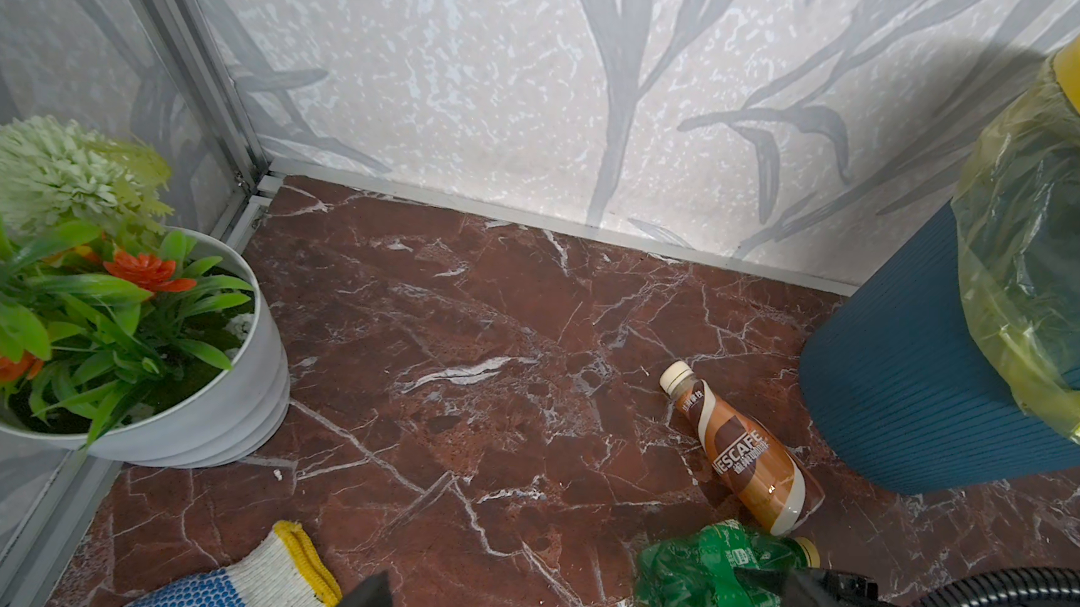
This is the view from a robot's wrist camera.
(1) Set the gripper width for the brown bottle at (757, 466): how wide is it? A rough figure will do.
Solution: 5cm.
(2) how far away is the white flower pot at (210, 430) from the ribbed black hose at (1024, 584)
A rough figure will do.
Solution: 40cm.
(3) Need the farther of the white flower pot at (210, 430) and the brown bottle at (757, 466) from the camera.
Solution: The brown bottle.
(4) Depth of the ribbed black hose at (1024, 584) from the viewer? A rough figure will do.
Solution: 16cm.
